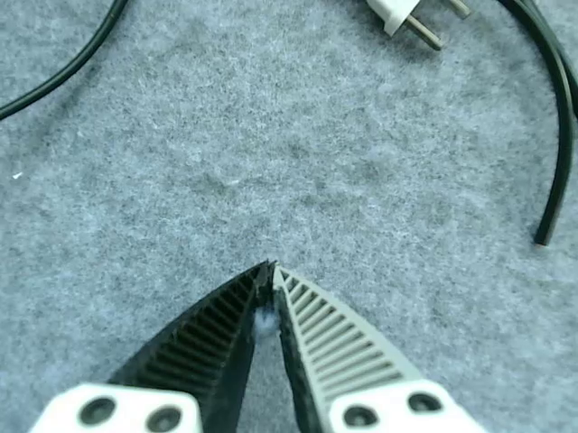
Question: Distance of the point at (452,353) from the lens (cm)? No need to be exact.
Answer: 14 cm

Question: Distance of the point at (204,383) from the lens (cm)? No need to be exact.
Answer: 8 cm

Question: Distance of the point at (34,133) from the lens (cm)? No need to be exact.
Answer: 15 cm

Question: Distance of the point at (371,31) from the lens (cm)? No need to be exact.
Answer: 15 cm

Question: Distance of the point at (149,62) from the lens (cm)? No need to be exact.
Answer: 15 cm

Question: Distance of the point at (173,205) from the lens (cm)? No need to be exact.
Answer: 15 cm

